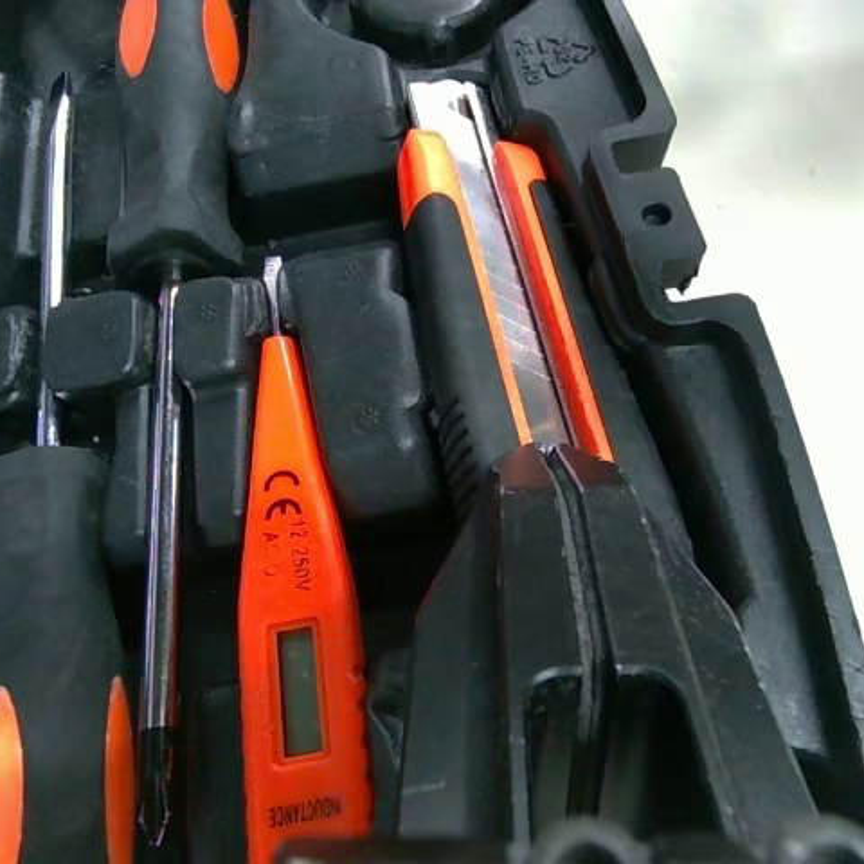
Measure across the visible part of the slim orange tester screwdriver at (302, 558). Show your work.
True span ~ 1.5 cm
Opposite edges: (244, 561), (346, 557)
Span in pixels = sqrt((346 - 244)**2 + (561 - 557)**2) = 102 px
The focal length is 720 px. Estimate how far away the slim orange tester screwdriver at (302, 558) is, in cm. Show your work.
Distance = focal length * true span / span in pixels = 720 * 1.5 / 102 = 10.6 cm
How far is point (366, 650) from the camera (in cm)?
10.8
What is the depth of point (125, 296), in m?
0.12
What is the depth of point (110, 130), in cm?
15.1
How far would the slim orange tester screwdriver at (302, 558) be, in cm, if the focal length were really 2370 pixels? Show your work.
Distance = focal length * true span / span in pixels = 2370 * 1.5 / 102 = 34.9 cm
